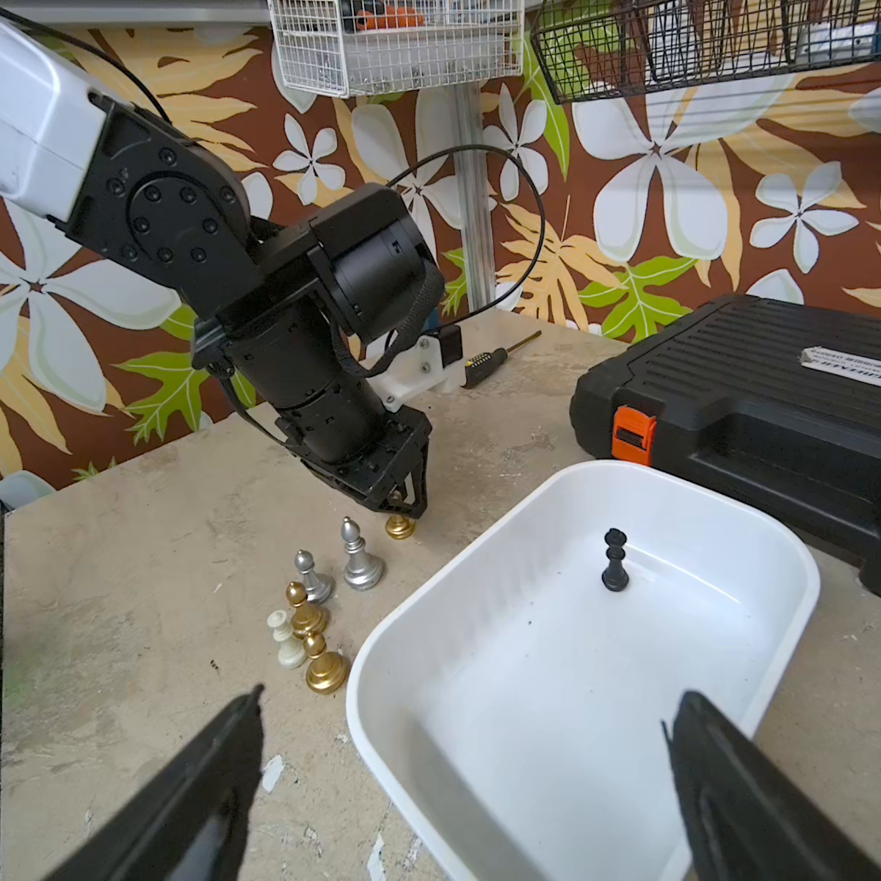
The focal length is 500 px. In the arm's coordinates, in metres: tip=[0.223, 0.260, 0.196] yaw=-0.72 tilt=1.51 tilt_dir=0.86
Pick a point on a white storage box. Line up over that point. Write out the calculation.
White storage box: pixel (518, 680)
Going straight down, the gripper lands: below the image
Offset right in the image ≈ 0.011 m
Offset up in the image ≈ 0.135 m
Image right, in the arm's axes = (cos(yaw), sin(yaw)) = (cos(-0.72), sin(-0.72)) = (0.752, -0.659)
Image up, in the arm's axes = (-sin(yaw), cos(yaw)) = (0.659, 0.752)
Move = offset right * image right + offset up * image up = 0.011 * (0.752, -0.659) + 0.135 * (0.659, 0.752) = (0.097, 0.094) m
Goal = tip + move = (0.223, 0.260) + (0.097, 0.094) = (0.320, 0.354) m
Length of the move = sqrt(0.097^2 + 0.094^2) = 0.135 m
Lined up to begin with (within 0.02 m)? 0.135 >= 0.02, so no
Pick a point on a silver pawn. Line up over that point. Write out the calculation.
Silver pawn: pixel (317, 582)
Going straight down, the gripper lands: below the image
Offset right in the image ≈ -0.134 m
Offset up in the image ≈ 0.216 m
Image right, in the arm's axes = (cos(yaw), sin(yaw)) = (cos(-0.72), sin(-0.72)) = (0.752, -0.659)
Image up, in the arm's axes = (-sin(yaw), cos(yaw)) = (0.659, 0.752)
Move = offset right * image right + offset up * image up = -0.134 * (0.752, -0.659) + 0.216 * (0.659, 0.752) = (0.042, 0.251) m
Goal = tip + move = (0.223, 0.260) + (0.042, 0.251) = (0.265, 0.511) m
Length of the move = sqrt(0.042^2 + 0.251^2) = 0.254 m
Lined up to begin with (within 0.02 m)? 0.254 >= 0.02, so no
